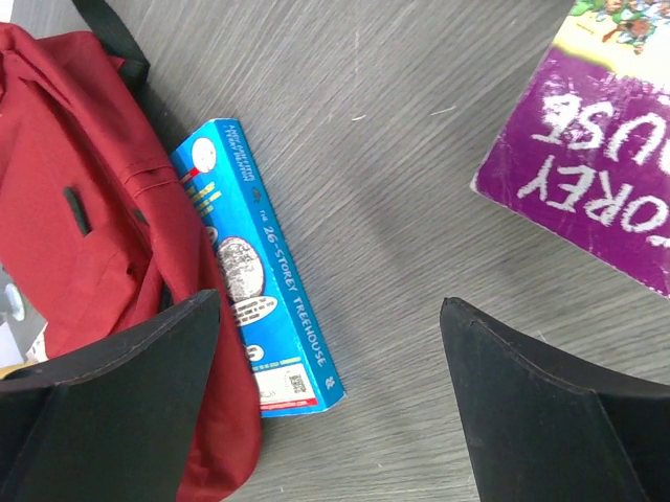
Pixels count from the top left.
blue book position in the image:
(257,283)
